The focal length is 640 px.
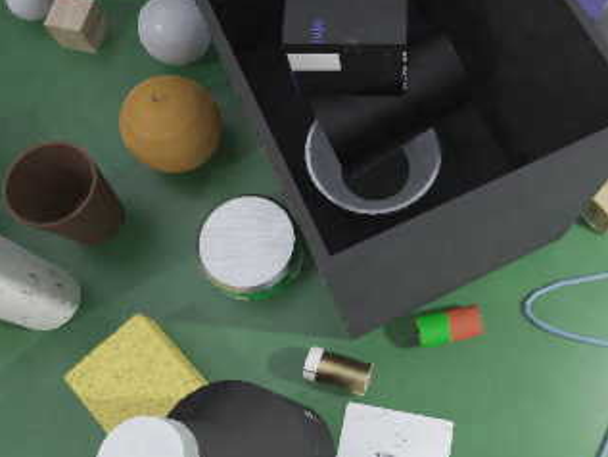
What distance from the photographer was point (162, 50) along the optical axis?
0.595 metres

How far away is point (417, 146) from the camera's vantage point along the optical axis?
0.560 metres

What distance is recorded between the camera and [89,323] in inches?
22.35

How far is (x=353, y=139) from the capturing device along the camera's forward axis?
46.8 cm

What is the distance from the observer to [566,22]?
1.197 ft

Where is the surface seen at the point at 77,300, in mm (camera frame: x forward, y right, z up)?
(567, -184, -60)

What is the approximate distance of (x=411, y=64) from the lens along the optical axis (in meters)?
0.464

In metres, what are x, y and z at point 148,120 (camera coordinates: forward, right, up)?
(0.536, -0.121, 0.086)

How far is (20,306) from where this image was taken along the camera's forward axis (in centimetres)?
50.3

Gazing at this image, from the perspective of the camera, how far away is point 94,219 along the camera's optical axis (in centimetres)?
53.9

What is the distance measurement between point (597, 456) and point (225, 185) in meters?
0.384

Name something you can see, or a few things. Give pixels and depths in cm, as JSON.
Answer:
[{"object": "cup", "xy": [396, 116], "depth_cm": 46.8}, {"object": "block", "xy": [77, 24], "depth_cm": 62.4}, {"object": "ball", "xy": [173, 29], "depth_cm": 58.3}, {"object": "can", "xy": [250, 246], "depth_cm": 53.2}]
